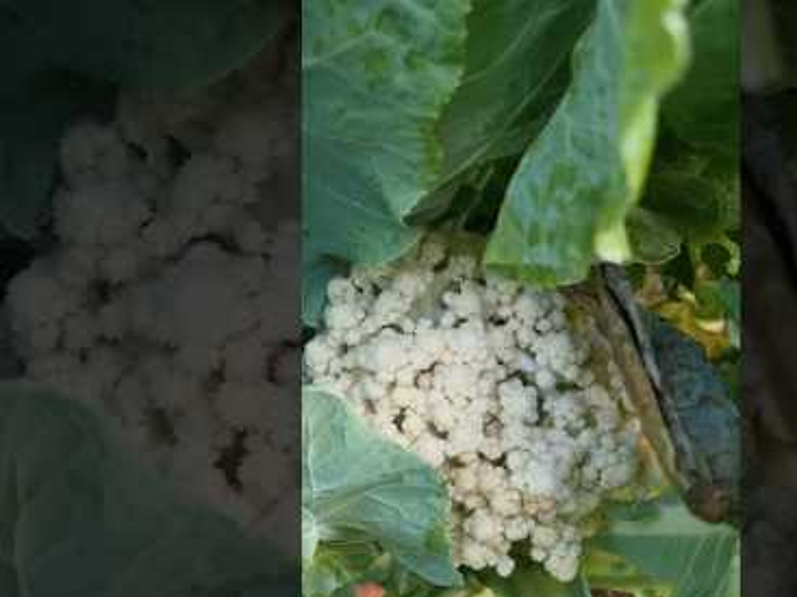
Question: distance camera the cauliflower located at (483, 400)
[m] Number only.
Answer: 1.24

